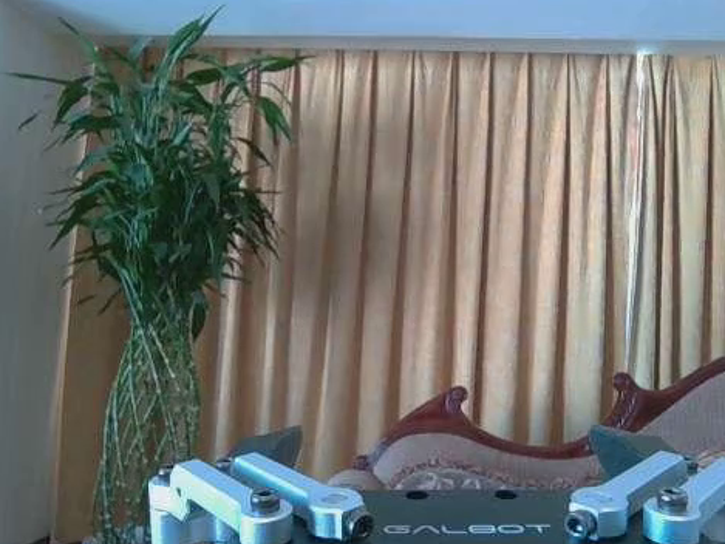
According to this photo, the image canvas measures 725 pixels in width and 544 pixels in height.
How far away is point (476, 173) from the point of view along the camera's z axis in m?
2.69

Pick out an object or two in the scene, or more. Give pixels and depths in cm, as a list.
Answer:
- plant (167,272): 210.1 cm
- curtain (537,227): 262.7 cm

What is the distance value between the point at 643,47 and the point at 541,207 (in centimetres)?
81.2

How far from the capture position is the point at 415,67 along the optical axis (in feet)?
9.20

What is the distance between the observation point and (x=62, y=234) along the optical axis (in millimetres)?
2019

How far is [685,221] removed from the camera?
2542 millimetres

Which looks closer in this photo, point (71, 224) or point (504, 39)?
point (71, 224)

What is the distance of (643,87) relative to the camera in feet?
8.59

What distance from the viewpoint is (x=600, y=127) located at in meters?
2.62

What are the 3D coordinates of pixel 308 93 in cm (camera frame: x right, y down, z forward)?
(-24.2, -82.0, 287.1)

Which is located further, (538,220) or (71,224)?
(538,220)

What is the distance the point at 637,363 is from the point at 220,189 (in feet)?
5.89

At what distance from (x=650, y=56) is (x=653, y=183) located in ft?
1.89

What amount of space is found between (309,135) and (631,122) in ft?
4.72

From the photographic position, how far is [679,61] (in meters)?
2.63

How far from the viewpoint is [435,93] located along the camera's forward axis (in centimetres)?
277.3

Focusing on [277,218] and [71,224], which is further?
[277,218]

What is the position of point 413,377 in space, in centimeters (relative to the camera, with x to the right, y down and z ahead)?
(22.7, 46.7, 265.5)
